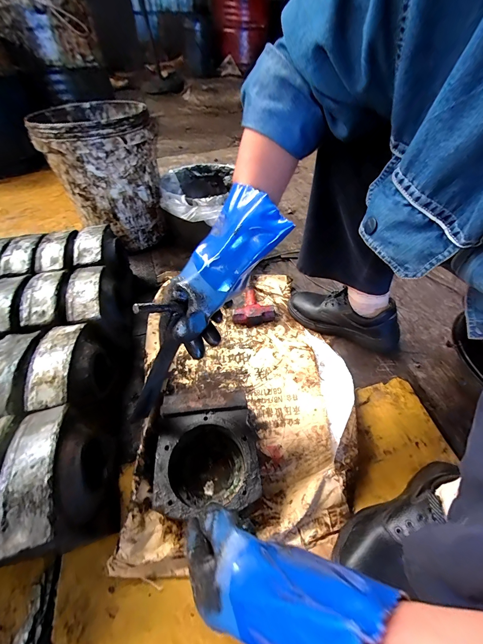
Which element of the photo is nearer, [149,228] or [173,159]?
[149,228]

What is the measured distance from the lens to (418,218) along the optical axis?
233 mm

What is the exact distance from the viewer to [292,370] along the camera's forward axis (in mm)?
582

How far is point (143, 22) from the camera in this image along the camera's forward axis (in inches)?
61.97

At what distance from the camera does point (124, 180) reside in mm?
684

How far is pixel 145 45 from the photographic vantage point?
1.706 m

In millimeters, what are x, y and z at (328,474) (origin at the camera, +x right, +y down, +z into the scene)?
(145, 252, 435)

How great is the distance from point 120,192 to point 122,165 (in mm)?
68

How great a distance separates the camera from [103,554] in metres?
0.396

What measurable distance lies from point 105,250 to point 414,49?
612 millimetres

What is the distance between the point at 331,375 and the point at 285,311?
21.1cm

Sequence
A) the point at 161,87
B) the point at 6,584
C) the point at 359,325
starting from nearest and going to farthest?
1. the point at 6,584
2. the point at 359,325
3. the point at 161,87

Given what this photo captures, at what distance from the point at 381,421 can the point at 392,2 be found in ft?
1.828

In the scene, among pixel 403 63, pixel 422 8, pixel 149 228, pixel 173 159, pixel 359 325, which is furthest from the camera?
pixel 173 159

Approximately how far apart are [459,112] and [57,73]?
5.176ft

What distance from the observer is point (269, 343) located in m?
0.631

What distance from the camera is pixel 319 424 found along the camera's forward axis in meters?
0.498

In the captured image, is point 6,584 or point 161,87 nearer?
point 6,584

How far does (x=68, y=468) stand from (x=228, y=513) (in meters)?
0.206

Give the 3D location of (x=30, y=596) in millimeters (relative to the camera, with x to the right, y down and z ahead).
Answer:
(-292, 380, 363)

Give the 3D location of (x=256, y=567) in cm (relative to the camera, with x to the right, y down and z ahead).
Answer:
(1.3, 20.5, 21.9)

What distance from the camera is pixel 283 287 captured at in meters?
0.744

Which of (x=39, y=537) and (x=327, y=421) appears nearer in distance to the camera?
(x=39, y=537)
